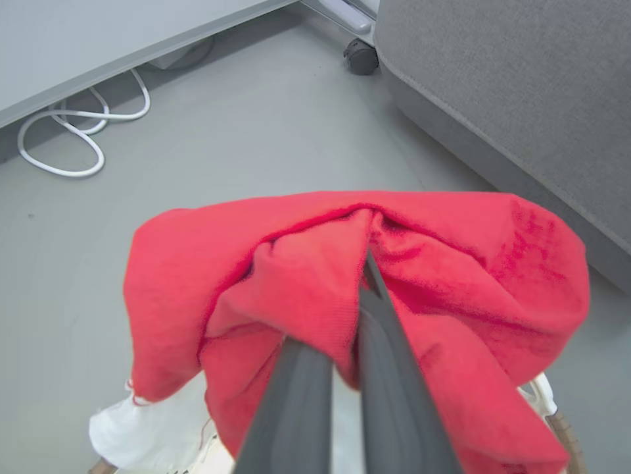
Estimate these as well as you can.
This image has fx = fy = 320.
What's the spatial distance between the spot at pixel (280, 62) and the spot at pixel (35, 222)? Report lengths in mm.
~453 millimetres

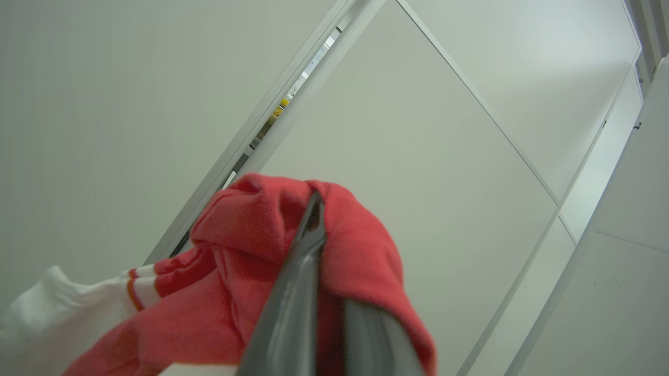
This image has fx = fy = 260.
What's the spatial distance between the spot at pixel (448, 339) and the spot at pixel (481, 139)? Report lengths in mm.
~721 millimetres

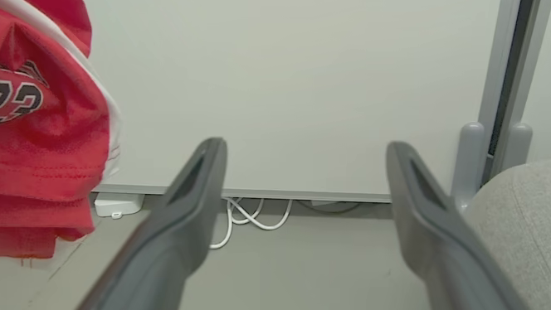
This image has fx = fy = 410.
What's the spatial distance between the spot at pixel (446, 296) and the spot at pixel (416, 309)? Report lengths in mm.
~663 millimetres

